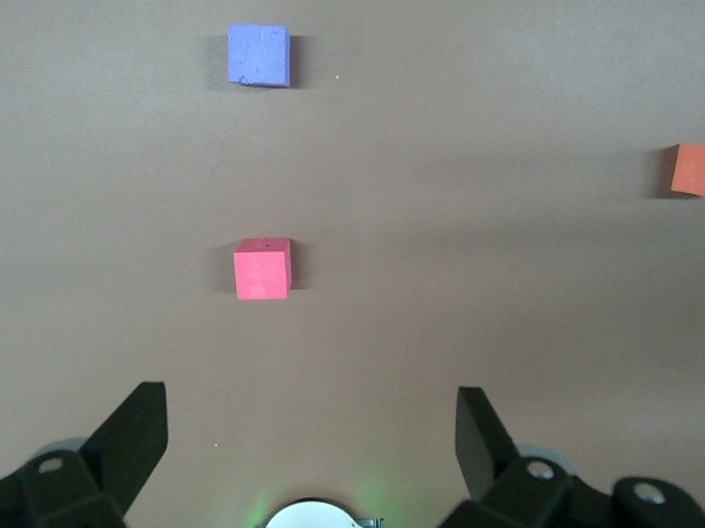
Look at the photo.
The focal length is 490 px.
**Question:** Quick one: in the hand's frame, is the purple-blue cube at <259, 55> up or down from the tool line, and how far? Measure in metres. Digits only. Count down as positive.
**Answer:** -0.215

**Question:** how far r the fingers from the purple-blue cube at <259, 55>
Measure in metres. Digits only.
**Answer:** 0.442

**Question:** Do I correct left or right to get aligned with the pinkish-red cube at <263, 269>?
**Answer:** left

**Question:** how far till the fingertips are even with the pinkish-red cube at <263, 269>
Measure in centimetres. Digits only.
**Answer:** 41.4

